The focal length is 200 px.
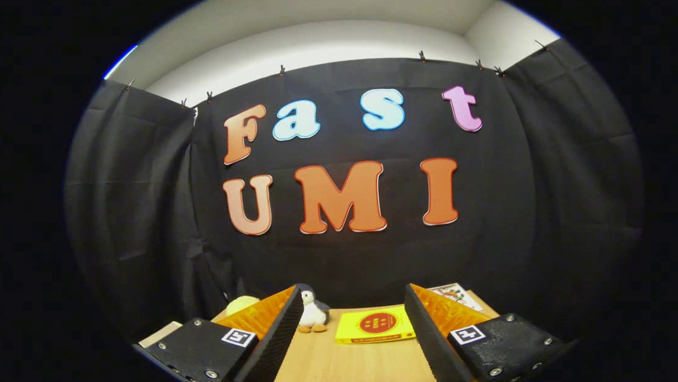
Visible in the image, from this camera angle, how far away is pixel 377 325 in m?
0.505

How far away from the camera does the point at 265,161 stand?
924mm

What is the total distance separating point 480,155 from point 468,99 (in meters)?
0.353

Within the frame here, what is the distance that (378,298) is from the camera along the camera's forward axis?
2.510ft

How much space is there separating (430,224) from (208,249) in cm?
122.7

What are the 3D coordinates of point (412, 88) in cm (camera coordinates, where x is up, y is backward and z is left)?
(57.2, -80.7, -33.6)

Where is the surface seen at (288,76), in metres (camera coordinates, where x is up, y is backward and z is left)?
(0.759, -0.958, 0.300)

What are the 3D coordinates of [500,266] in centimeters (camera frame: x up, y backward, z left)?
(-40.2, -66.5, -77.4)

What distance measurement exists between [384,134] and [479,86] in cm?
67.9

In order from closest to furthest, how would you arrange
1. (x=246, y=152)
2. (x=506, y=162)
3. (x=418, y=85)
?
(x=506, y=162) < (x=418, y=85) < (x=246, y=152)

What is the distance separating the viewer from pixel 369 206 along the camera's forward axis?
798 millimetres

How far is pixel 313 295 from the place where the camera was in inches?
25.14

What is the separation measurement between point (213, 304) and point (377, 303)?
40.06 inches

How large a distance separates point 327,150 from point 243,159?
463 mm

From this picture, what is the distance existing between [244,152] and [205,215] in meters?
0.490

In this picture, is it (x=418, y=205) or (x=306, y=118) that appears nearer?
(x=418, y=205)

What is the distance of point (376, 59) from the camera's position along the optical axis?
0.865 metres

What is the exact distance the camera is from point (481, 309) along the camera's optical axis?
0.477m

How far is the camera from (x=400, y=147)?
792 millimetres

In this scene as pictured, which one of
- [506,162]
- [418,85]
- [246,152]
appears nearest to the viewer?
[506,162]

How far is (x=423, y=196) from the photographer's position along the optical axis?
765 mm

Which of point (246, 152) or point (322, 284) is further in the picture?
point (246, 152)

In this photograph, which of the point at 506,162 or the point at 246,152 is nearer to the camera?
the point at 506,162
